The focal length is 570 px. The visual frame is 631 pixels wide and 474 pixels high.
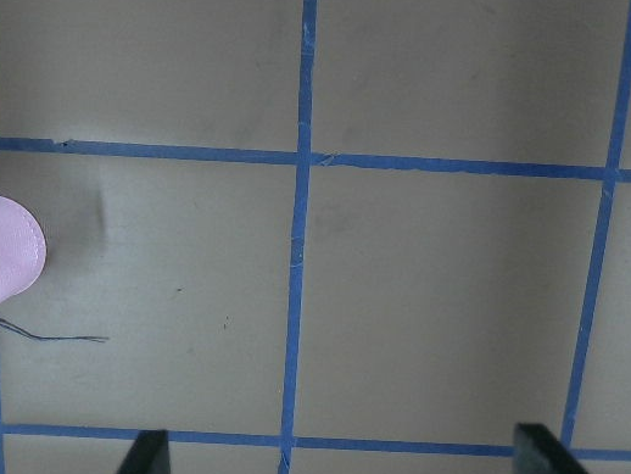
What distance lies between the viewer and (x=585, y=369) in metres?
0.478

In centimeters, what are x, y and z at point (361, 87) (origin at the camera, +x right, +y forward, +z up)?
(3.4, 42.5, 11.2)

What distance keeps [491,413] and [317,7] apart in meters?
0.356

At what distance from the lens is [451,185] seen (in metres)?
0.443

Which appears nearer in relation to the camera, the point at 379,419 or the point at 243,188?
the point at 243,188

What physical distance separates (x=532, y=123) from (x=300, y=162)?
179 mm

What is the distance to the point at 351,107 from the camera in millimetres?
428

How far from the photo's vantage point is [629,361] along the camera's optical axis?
47.8cm

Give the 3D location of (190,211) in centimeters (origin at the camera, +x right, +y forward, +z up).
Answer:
(-9.7, 43.9, 2.0)

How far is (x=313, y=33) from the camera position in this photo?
0.416 metres

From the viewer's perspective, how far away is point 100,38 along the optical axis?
0.411 m

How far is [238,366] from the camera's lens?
0.467 m

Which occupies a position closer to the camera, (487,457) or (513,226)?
(513,226)

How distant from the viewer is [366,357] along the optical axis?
1.540 ft

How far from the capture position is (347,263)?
1.484 feet

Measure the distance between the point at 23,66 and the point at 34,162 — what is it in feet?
0.233

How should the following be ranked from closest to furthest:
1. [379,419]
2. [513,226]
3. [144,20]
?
[144,20], [513,226], [379,419]

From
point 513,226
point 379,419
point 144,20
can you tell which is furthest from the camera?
point 379,419

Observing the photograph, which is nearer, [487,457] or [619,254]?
[619,254]

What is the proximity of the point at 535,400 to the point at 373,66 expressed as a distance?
1.002 feet

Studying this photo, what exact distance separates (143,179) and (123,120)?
4.7 centimetres

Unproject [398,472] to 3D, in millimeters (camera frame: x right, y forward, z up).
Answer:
(72, 492, -203)

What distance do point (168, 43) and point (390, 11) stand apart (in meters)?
0.164
